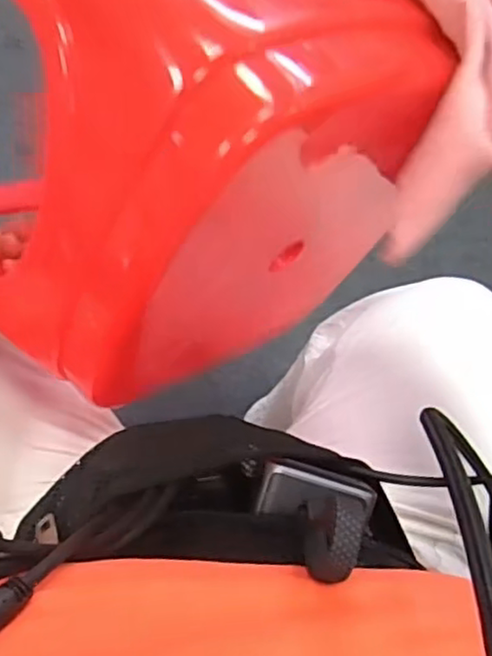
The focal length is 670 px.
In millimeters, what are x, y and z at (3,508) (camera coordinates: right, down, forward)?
(-152, 113, 395)

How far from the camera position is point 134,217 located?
0.906 feet

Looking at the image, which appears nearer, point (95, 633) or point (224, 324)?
point (95, 633)

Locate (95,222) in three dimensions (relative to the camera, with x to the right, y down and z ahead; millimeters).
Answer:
(-65, -45, 285)

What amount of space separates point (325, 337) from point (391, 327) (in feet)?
0.39

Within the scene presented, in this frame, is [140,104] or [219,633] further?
[140,104]

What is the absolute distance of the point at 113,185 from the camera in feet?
0.91

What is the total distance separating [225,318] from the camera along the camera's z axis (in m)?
0.43

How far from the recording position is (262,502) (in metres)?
0.31

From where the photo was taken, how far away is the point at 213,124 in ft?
0.86

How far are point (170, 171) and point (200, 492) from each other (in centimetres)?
16.5

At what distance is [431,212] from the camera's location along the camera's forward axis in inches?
13.62

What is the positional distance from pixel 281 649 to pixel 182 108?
195mm

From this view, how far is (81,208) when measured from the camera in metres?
0.29

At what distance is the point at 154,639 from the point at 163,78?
19.9 centimetres

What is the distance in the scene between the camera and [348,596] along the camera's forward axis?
217 mm

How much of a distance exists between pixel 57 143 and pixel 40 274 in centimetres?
6.9

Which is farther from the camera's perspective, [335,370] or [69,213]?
[335,370]

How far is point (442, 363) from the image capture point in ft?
1.57

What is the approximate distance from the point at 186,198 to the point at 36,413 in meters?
0.23

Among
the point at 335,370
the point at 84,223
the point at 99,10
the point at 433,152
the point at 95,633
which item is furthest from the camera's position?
the point at 335,370

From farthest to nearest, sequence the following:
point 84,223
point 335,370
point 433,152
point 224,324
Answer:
1. point 335,370
2. point 224,324
3. point 433,152
4. point 84,223

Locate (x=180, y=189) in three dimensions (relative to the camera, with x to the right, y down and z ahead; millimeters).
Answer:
(-27, -53, 264)
